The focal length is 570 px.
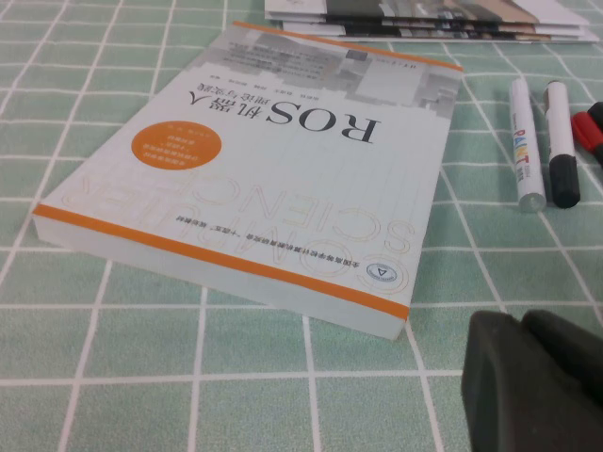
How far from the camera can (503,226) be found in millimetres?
329

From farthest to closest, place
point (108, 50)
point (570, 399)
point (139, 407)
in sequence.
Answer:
point (108, 50) > point (139, 407) > point (570, 399)

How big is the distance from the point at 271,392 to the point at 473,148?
0.231m

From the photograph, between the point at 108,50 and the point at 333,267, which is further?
the point at 108,50

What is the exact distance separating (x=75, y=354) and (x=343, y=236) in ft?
0.445

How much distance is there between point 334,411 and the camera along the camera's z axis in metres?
0.238

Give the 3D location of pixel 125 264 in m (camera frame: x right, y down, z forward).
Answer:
(-0.086, 0.015, 0.290)

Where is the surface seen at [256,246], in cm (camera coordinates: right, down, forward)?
(-1.9, 0.6, 27.9)

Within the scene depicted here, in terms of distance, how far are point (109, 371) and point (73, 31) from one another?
1.108 feet

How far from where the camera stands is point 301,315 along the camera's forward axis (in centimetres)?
27.3

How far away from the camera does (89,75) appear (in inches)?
16.63

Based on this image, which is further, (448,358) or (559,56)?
(559,56)

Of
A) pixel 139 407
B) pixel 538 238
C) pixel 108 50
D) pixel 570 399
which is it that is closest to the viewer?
pixel 570 399

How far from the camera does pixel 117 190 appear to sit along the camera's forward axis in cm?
30.3

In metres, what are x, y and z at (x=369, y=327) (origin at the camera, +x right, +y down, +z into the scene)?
(0.034, 0.043, 0.265)

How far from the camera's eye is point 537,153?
1.191 feet

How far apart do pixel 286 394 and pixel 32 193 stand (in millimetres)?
188

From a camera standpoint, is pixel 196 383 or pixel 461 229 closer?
pixel 196 383

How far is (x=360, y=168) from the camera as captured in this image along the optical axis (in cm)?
33.3

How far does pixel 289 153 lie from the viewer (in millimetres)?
340

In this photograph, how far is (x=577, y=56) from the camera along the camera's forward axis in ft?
1.622

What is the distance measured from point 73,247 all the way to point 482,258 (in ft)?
0.705

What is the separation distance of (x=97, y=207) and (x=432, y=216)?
0.185 m
